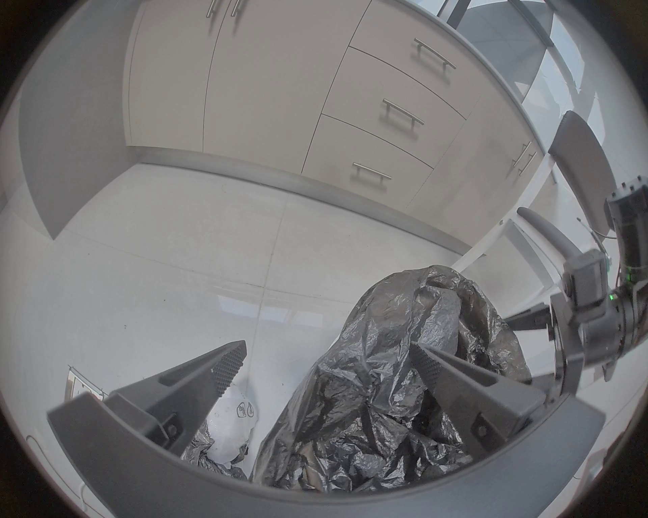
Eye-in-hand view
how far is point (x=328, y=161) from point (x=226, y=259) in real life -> I get 0.454 meters.
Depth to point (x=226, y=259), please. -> It's roughly 0.408 meters from the lens.
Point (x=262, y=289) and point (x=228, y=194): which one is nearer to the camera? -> Closer: point (x=262, y=289)
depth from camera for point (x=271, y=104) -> It's 0.407 meters away.
